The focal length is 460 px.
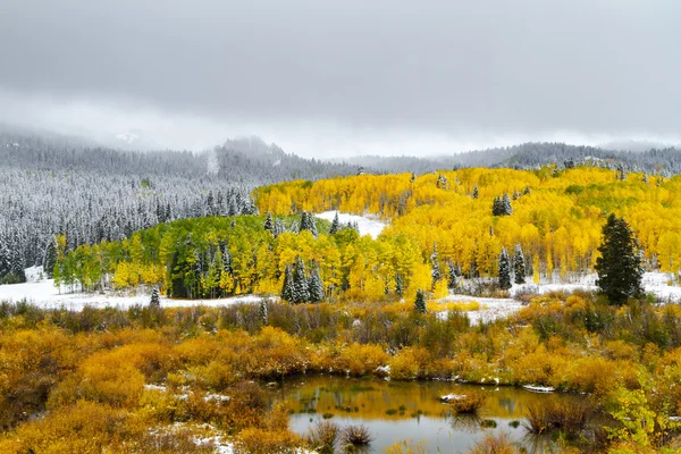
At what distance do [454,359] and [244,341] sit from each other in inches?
779

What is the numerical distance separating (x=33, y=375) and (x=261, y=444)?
19.0 m

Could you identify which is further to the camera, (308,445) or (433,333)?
(433,333)

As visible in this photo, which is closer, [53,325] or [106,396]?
[106,396]

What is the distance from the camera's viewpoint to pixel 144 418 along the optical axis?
80.8 ft

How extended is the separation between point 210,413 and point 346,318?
84.9ft

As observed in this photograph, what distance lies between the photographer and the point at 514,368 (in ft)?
121

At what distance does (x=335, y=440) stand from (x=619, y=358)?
26584 mm

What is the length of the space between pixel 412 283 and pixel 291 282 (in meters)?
20.4

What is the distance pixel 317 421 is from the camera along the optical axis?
89.0ft

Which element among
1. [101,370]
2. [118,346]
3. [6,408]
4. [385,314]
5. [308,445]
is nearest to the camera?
[308,445]

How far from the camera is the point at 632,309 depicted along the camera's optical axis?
4731 centimetres

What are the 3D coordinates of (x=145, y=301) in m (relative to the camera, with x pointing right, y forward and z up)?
(-32.99, 77.88, -12.60)

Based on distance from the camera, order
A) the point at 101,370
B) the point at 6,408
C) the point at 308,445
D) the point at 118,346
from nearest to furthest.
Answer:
1. the point at 308,445
2. the point at 6,408
3. the point at 101,370
4. the point at 118,346

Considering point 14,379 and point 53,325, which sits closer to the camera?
point 14,379

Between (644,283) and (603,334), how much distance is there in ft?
153

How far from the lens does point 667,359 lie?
34469 millimetres

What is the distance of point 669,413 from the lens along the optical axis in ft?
85.9

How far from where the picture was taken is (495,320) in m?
49.3

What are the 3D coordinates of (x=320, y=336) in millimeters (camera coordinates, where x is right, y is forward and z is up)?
(-2047, 47344, -11286)

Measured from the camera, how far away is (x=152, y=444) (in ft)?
67.6

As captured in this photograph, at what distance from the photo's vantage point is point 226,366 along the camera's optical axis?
35938mm

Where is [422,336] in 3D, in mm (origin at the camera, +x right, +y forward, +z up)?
(7836, 43750, -10429)
